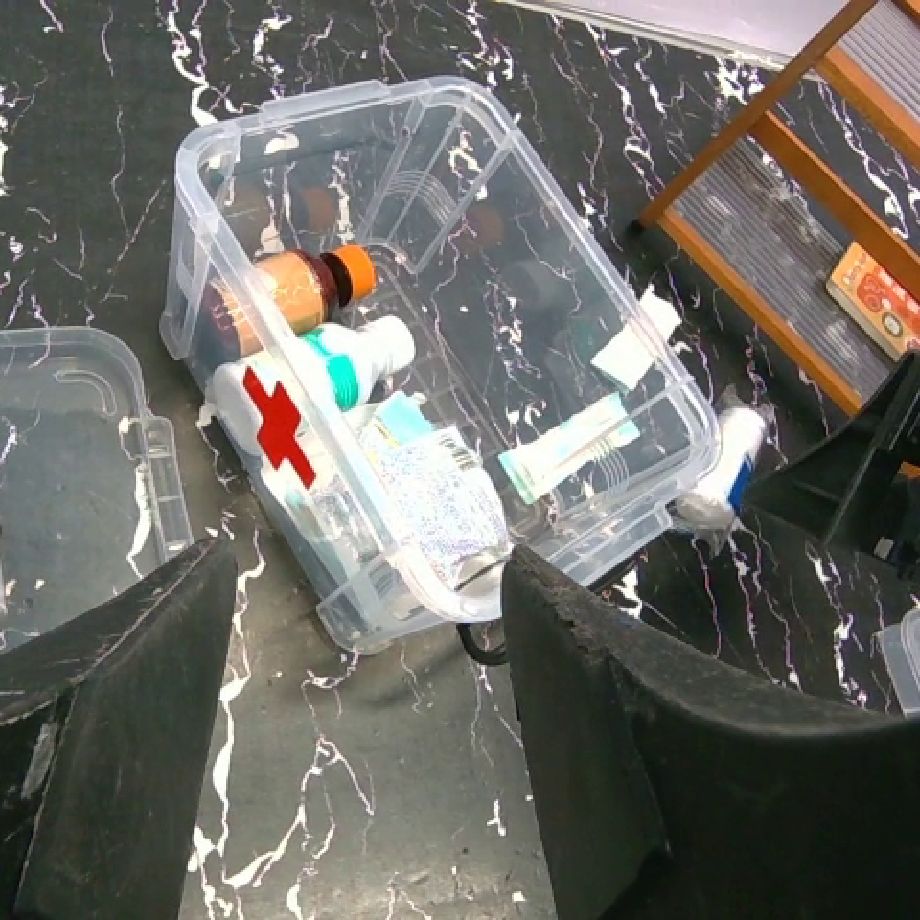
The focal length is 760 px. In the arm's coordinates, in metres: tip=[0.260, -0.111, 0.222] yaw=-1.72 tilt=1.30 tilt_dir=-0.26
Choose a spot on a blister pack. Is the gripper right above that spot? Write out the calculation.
Blister pack: at (436, 501)
Going straight down, the gripper lands at: (203, 685)
Gap right in the picture ~ 0.093 m
Gap up in the picture ~ 0.083 m
Picture right, in the arm's axes = (cos(yaw), sin(yaw)) = (cos(-1.72), sin(-1.72)) = (-0.149, -0.989)
Picture up, in the arm's axes = (-sin(yaw), cos(yaw)) = (0.989, -0.149)
Move = gap right * picture right + gap up * picture up = 0.093 * (-0.149, -0.989) + 0.083 * (0.989, -0.149) = (0.068, -0.104) m
Target = tip + move = (0.260, -0.111) + (0.068, -0.104) = (0.328, -0.215) m
Distance to move = sqrt(0.068**2 + (-0.104)**2) = 0.124 m
Lined up (within 0.02 m)? 0.124 >= 0.02, so no
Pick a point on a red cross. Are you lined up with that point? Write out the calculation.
Red cross: at (280, 426)
Going straight down, the gripper lands at: (203, 685)
Gap right in the picture ~ 0.014 m
Gap up in the picture ~ 0.098 m
Picture right, in the arm's axes = (cos(yaw), sin(yaw)) = (cos(-1.72), sin(-1.72)) = (-0.149, -0.989)
Picture up, in the arm's axes = (-sin(yaw), cos(yaw)) = (0.989, -0.149)
Move = gap right * picture right + gap up * picture up = 0.014 * (-0.149, -0.989) + 0.098 * (0.989, -0.149) = (0.095, -0.028) m
Target = tip + move = (0.260, -0.111) + (0.095, -0.028) = (0.355, -0.139) m
Distance to move = sqrt(0.095**2 + (-0.028)**2) = 0.099 m
Lined up (within 0.02 m)? 0.099 >= 0.02, so no
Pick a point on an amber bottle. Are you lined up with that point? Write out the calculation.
Amber bottle: at (292, 294)
Going straight down, the gripper lands at: (203, 685)
Gap right in the picture ~ 0.019 m
Gap up in the picture ~ 0.181 m
Picture right, in the arm's axes = (cos(yaw), sin(yaw)) = (cos(-1.72), sin(-1.72)) = (-0.149, -0.989)
Picture up, in the arm's axes = (-sin(yaw), cos(yaw)) = (0.989, -0.149)
Move = gap right * picture right + gap up * picture up = 0.019 * (-0.149, -0.989) + 0.181 * (0.989, -0.149) = (0.176, -0.046) m
Target = tip + move = (0.260, -0.111) + (0.176, -0.046) = (0.436, -0.157) m
Distance to move = sqrt(0.176**2 + (-0.046)**2) = 0.182 m
Lined up (within 0.02 m)? 0.182 >= 0.02, so no
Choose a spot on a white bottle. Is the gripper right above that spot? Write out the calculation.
White bottle: at (349, 353)
Going straight down, the gripper lands at: (203, 685)
Gap right in the picture ~ 0.050 m
Gap up in the picture ~ 0.153 m
Picture right, in the arm's axes = (cos(yaw), sin(yaw)) = (cos(-1.72), sin(-1.72)) = (-0.149, -0.989)
Picture up, in the arm's axes = (-sin(yaw), cos(yaw)) = (0.989, -0.149)
Move = gap right * picture right + gap up * picture up = 0.050 * (-0.149, -0.989) + 0.153 * (0.989, -0.149) = (0.144, -0.072) m
Target = tip + move = (0.260, -0.111) + (0.144, -0.072) = (0.404, -0.183) m
Distance to move = sqrt(0.144**2 + (-0.072)**2) = 0.161 m
Lined up (within 0.02 m)? 0.161 >= 0.02, so no
